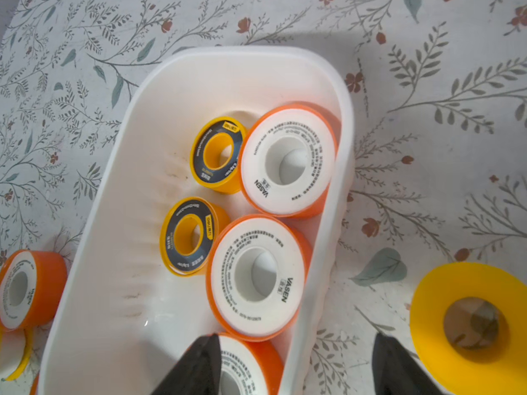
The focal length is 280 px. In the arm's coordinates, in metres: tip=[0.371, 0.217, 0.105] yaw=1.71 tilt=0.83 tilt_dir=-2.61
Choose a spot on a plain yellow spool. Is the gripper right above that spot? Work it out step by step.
Plain yellow spool: at (480, 330)
Going straight down, the gripper lands at: (353, 321)
Offset right in the image ≈ 0.068 m
Offset up in the image ≈ 0.000 m
Image right, in the arm's axes = (cos(yaw), sin(yaw)) = (cos(1.71), sin(1.71)) = (-0.139, 0.990)
Image up, in the arm's axes = (-sin(yaw), cos(yaw)) = (-0.990, -0.139)
Move = offset right × image right + offset up × image up = 0.068 × (-0.139, 0.990) + 0.000 × (-0.990, -0.139) = (-0.009, 0.067) m
Target = tip + move = (0.371, 0.217) + (-0.009, 0.067) = (0.362, 0.284) m
Length of the move = √((-0.009)² + 0.067²) = 0.068 m
Lined up (within 0.02 m)? 0.068 ≥ 0.02, so no
